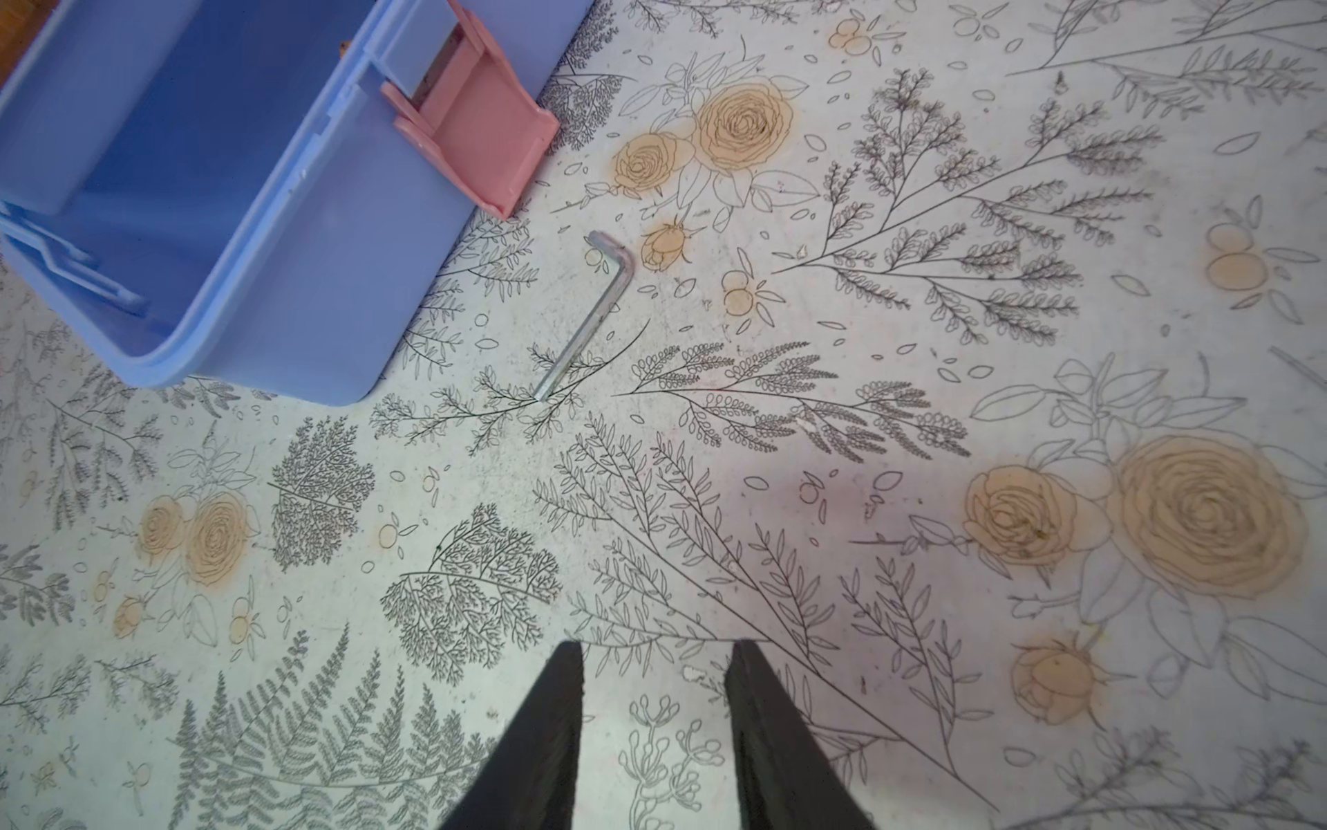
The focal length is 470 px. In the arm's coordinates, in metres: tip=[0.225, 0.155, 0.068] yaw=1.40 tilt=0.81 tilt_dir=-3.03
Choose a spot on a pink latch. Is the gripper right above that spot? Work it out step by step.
Pink latch: pixel (472, 119)
Where the gripper would land: (701, 629)
Offset right in the image ≈ -0.078 m
Offset up in the image ≈ 0.173 m
Image right, in the arm's axes = (cos(yaw), sin(yaw)) = (cos(1.40), sin(1.40)) = (0.170, 0.985)
Image up, in the arm's axes = (-sin(yaw), cos(yaw)) = (-0.985, 0.170)
Move = offset right × image right + offset up × image up = -0.078 × (0.170, 0.985) + 0.173 × (-0.985, 0.170) = (-0.184, -0.047) m
Goal = tip + move = (0.225, 0.155) + (-0.184, -0.047) = (0.041, 0.108) m
Distance to move = √((-0.184)² + (-0.047)²) = 0.190 m
Lined up (within 0.02 m)? 0.190 ≥ 0.02, so no
